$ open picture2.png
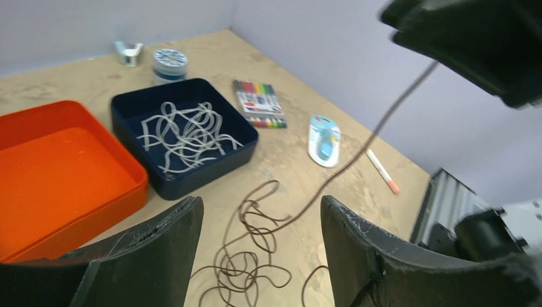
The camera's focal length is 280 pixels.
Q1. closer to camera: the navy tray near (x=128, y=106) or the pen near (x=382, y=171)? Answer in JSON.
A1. {"result": "navy tray"}

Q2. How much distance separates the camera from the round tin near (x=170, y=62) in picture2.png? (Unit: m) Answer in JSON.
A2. {"result_m": 0.509}

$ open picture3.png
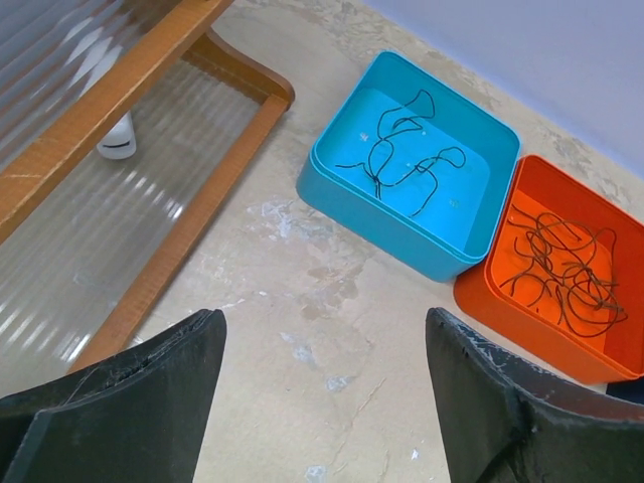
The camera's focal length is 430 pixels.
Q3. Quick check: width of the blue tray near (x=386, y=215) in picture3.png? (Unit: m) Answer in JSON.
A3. {"result_m": 0.201}

